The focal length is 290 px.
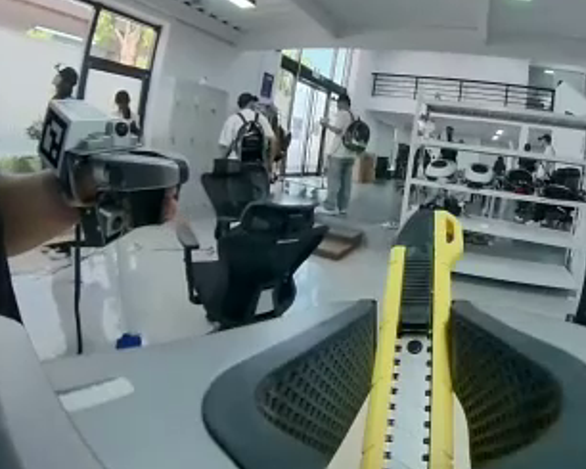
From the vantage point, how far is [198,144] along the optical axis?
4.112m

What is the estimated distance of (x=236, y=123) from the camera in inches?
121.50

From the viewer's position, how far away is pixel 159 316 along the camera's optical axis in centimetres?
227.2

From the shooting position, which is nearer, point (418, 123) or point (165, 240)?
point (418, 123)

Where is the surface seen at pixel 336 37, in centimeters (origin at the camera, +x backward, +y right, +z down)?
(-328.7, 39.5, -257.3)

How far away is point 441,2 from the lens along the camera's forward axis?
1995mm

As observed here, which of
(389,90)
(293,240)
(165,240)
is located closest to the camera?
(293,240)

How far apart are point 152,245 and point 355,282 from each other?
220.4 centimetres

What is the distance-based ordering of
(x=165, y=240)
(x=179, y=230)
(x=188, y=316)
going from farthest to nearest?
1. (x=165, y=240)
2. (x=188, y=316)
3. (x=179, y=230)

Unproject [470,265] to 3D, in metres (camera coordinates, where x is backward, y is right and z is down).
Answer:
(-2.691, 1.799, 0.405)

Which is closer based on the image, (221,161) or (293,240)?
(293,240)

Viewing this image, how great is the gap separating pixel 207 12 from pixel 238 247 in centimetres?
412.0

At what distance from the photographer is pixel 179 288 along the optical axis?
265.5cm

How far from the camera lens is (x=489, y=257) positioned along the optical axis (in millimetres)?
2822

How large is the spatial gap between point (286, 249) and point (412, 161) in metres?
2.002

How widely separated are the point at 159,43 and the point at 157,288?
10.599 ft

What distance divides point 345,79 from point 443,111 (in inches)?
103.50

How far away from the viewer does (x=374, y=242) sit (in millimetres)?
3747

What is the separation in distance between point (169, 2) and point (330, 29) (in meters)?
2.229

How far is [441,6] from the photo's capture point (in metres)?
2.051

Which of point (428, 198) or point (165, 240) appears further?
point (165, 240)

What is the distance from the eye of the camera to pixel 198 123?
156.79 inches

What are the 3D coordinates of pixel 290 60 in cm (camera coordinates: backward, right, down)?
(-476.6, -24.1, -305.9)
